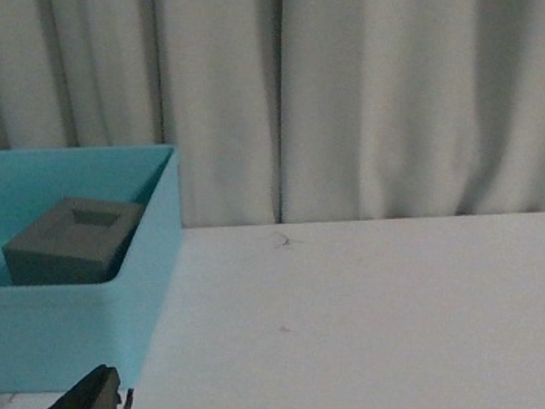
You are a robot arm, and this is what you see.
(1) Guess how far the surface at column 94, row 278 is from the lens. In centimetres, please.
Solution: around 47.4 centimetres
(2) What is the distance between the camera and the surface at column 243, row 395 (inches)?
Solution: around 17.7 inches
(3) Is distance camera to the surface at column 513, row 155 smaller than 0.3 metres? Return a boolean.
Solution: false
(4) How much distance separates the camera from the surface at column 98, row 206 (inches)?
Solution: around 21.1 inches
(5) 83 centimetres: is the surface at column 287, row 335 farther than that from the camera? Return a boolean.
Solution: false
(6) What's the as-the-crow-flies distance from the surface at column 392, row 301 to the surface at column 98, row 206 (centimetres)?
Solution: around 27.1 centimetres
